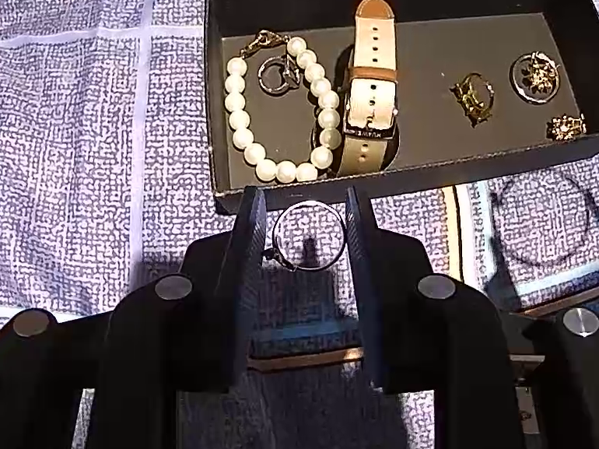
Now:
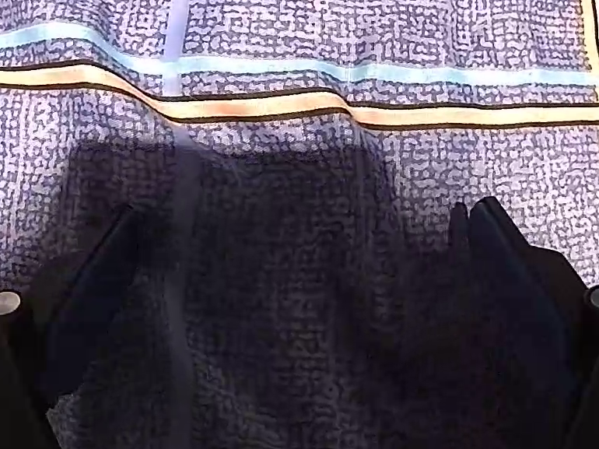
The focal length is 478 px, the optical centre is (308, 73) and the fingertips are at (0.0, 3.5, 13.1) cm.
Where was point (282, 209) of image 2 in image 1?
[219, 424]
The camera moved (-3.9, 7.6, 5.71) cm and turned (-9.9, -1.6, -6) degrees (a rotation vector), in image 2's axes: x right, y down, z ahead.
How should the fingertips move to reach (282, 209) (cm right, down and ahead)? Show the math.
Match in image 1: (219, 424)
Lens distortion: too large to triangulate
Estimated depth ≈ 12.4 cm
Right of the camera = (x - centre x) * depth / focal length = (282 - 308) * 12.4 / 478 = -0.7 cm
Down from the camera = (y - centre y) * depth / focal length = (209 - 73) * 12.4 / 478 = 3.5 cm
Offset = (right, down, depth) - fingertips = (-0.7, 3.5, 12.4) - (0.0, 3.5, 13.1) = (-0.7, 0.0, -0.7) cm
Between the fingers? yes
